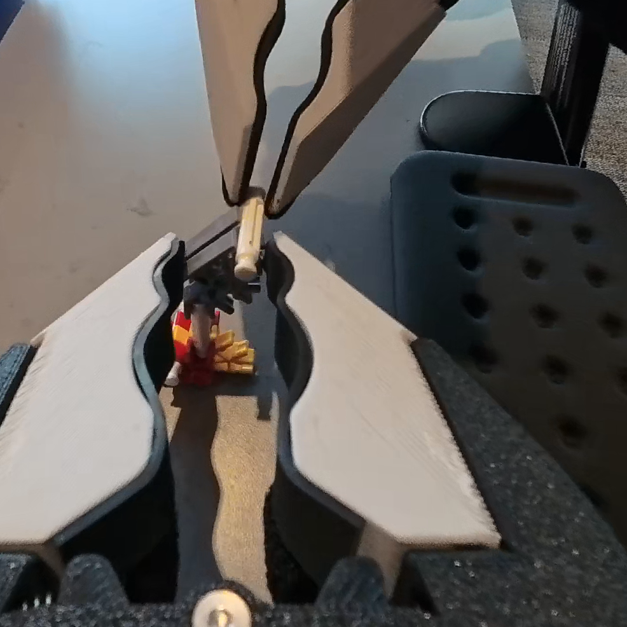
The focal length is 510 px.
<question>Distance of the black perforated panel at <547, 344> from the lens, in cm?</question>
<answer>19.6</answer>
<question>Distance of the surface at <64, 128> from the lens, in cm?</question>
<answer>25.4</answer>
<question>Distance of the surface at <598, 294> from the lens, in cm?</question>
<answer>21.1</answer>
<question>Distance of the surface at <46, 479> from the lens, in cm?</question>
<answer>6.5</answer>
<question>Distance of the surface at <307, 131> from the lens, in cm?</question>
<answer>13.0</answer>
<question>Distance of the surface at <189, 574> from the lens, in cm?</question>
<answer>16.0</answer>
